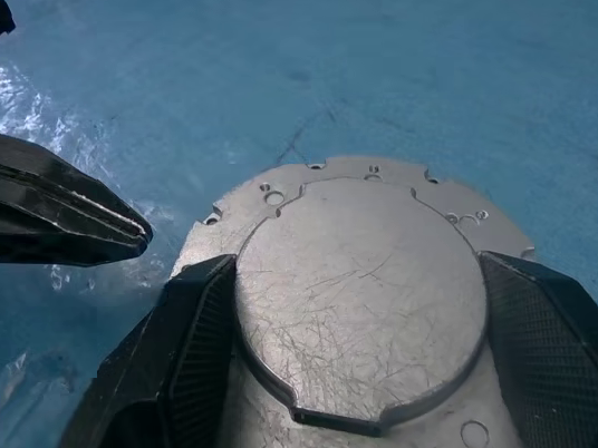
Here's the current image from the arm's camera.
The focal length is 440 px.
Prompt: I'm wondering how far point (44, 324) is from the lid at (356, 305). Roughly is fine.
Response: 5 inches

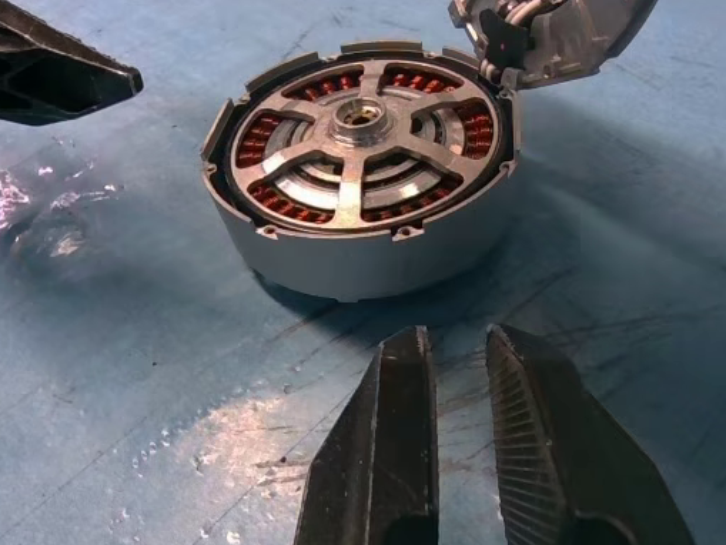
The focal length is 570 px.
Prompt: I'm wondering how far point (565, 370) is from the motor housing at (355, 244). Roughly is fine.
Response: 3 inches

